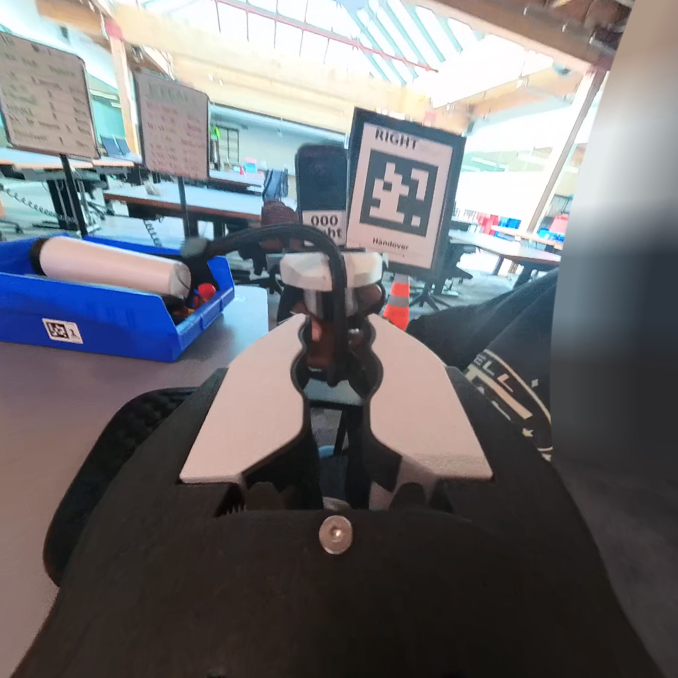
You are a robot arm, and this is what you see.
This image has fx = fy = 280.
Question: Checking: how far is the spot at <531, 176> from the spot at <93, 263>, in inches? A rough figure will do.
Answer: about 239 inches

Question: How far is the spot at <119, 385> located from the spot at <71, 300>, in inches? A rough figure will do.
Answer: about 4 inches

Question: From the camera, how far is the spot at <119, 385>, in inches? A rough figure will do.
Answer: about 13 inches

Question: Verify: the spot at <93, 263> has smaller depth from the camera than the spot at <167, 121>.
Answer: yes

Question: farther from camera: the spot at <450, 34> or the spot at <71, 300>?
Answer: the spot at <450, 34>

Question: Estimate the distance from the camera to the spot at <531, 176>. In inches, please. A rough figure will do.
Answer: about 184 inches

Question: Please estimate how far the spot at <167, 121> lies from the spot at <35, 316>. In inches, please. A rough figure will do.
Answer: about 47 inches

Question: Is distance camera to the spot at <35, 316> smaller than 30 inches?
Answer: yes

